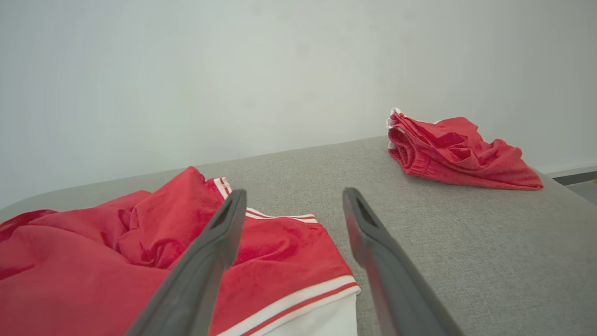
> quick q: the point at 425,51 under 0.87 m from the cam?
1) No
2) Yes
2
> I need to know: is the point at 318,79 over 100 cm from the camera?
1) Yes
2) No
2
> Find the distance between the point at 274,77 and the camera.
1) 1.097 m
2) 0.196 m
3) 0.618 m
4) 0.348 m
3
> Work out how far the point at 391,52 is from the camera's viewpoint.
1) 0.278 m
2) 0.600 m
2
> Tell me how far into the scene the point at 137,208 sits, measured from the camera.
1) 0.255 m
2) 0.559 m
1
